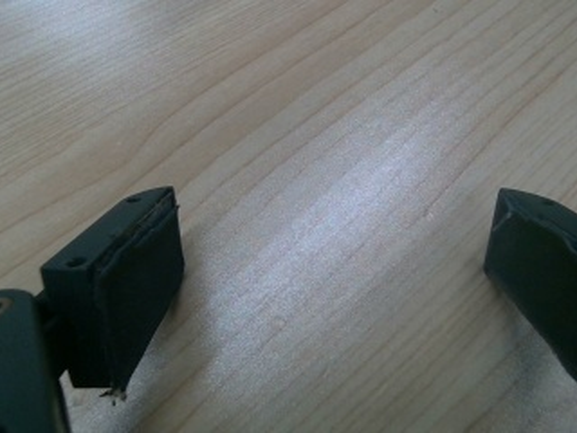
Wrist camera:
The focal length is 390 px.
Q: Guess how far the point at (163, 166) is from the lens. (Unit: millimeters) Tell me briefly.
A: The estimated depth of the point at (163, 166) from the camera is 118 millimeters.
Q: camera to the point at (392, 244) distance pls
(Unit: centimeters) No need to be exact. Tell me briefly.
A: The point at (392, 244) appears at a camera distance of 11 centimeters.
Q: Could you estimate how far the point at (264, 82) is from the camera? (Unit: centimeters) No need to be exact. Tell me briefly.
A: From the lens, the point at (264, 82) is about 13 centimeters away.
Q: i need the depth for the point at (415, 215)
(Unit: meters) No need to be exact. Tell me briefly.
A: Measured from the camera, the point at (415, 215) is 0.11 meters away.
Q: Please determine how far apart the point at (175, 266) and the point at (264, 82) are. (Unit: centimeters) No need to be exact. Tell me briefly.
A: The real-world distance between the point at (175, 266) and the point at (264, 82) is approximately 7 centimeters.
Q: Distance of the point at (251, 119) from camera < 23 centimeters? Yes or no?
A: yes
